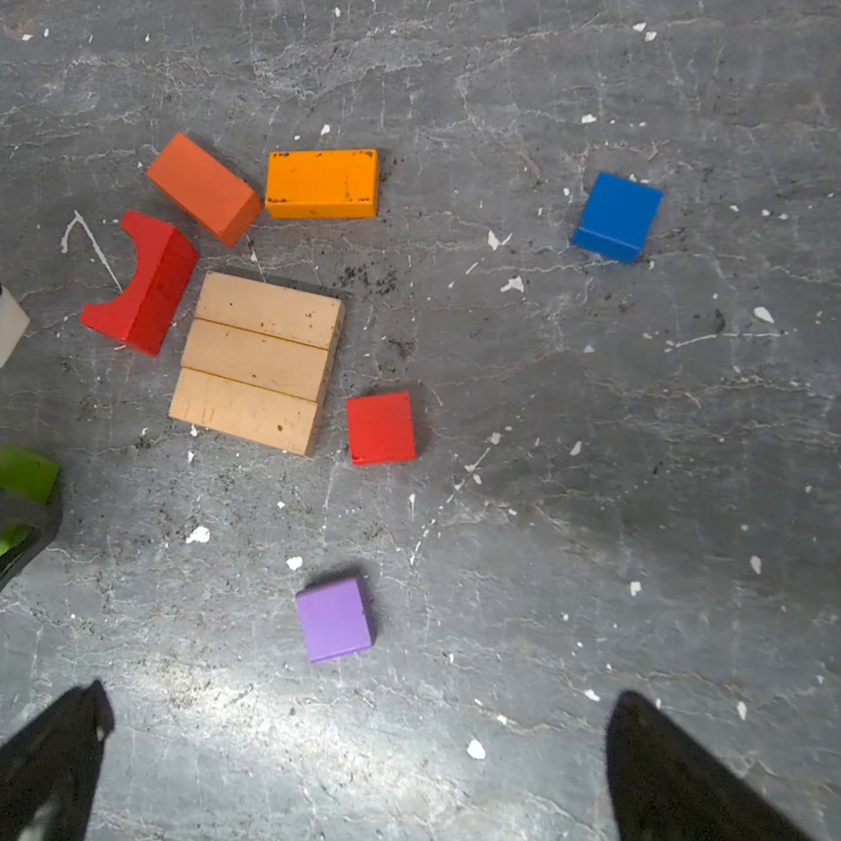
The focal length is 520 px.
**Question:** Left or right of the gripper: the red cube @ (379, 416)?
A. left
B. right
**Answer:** B

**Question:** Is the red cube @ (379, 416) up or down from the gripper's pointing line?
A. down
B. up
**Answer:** A

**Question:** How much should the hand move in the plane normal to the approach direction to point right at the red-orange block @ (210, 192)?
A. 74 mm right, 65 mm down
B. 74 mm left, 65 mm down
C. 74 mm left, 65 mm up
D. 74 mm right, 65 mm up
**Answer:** C

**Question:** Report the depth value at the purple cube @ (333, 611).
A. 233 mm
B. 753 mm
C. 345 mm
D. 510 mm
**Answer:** A

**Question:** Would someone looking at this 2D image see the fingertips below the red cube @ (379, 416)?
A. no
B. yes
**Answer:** B

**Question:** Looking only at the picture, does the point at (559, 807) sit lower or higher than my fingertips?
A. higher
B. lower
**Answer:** B

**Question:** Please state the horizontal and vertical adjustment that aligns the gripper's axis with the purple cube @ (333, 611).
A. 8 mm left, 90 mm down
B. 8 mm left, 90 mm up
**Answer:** A

